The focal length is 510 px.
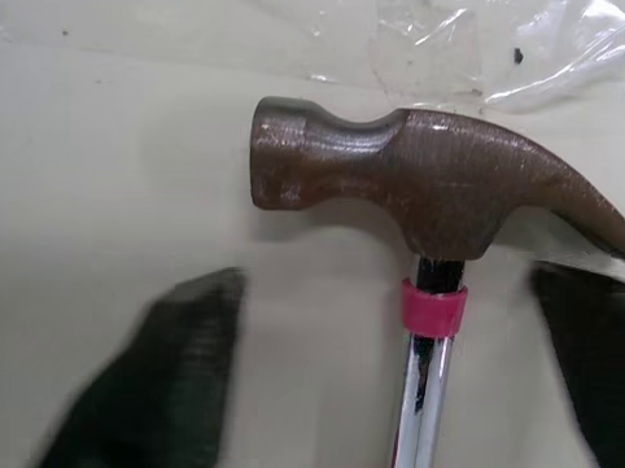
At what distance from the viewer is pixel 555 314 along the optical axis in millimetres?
94

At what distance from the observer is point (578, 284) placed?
0.09 meters

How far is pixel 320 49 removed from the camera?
9.6cm

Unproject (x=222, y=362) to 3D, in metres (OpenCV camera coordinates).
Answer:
(-0.015, 0.022, 0.087)

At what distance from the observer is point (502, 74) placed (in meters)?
0.10

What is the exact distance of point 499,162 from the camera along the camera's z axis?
83 millimetres

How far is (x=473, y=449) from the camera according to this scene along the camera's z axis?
0.11 meters

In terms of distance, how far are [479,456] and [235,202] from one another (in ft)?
0.25

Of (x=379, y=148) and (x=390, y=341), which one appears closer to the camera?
(x=379, y=148)

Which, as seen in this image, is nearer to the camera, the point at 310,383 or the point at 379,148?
the point at 379,148

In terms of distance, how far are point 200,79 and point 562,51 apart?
0.07 m

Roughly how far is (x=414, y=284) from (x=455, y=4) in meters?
0.05

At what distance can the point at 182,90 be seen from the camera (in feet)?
0.32

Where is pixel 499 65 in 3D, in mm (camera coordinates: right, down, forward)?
(36, -33, 96)

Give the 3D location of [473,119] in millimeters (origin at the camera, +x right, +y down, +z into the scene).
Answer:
(27, -19, 84)

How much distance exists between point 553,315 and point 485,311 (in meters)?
0.01

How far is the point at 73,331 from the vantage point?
0.11m

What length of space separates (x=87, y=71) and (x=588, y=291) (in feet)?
0.33

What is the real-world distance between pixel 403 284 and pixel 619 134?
0.175 feet

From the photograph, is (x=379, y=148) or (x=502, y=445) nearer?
(x=379, y=148)

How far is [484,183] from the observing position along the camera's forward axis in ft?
0.28
